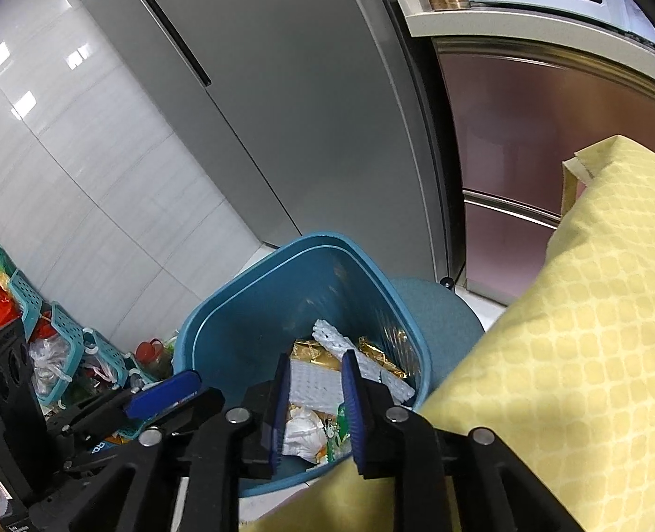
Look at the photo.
Need to know the nearer one: the bin at (227, 313) or the spot at (418, 69).
The bin at (227, 313).
distance camera the spot at (241, 226)
132.0 cm.
